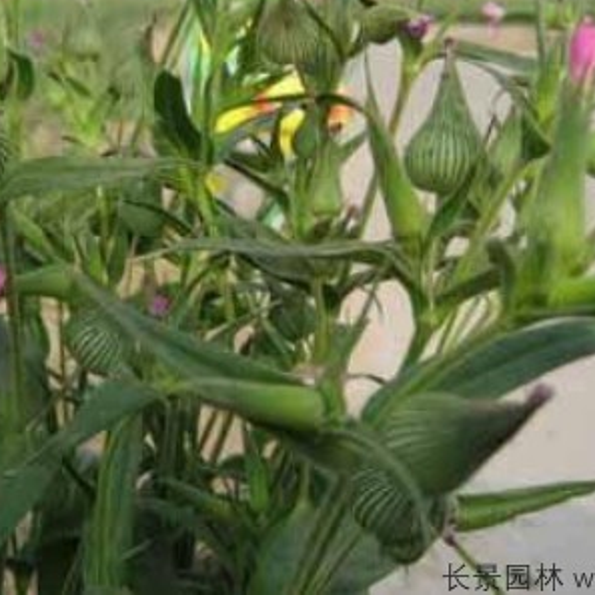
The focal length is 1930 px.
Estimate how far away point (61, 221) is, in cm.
42.1
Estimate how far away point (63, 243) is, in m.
0.42
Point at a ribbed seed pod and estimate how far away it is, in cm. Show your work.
Position in the image: (445, 139)
Endpoints: (435, 193), (451, 57)
Apparent span = sqrt((451 - 435)^2 + (193 - 57)^2) = 137 px
Physical span: about 2.5 cm
Distance from the camera = focal length * physical span / apparent span = 1930 * 2.5 / 137 = 35.2 cm
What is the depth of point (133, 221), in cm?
41.3
